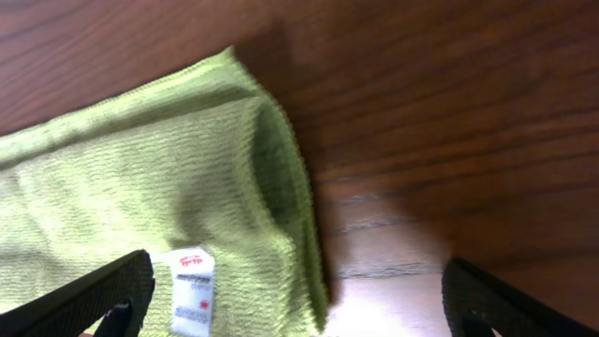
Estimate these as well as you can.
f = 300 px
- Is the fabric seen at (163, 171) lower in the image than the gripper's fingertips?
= no
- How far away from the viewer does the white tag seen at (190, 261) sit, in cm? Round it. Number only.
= 12
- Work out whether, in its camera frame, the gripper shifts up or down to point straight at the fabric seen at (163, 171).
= up
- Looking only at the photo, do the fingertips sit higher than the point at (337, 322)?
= yes
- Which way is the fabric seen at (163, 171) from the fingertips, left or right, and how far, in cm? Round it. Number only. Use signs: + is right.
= -5
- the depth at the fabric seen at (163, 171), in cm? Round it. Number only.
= 11
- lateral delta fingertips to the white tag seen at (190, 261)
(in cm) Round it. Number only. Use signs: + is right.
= -4
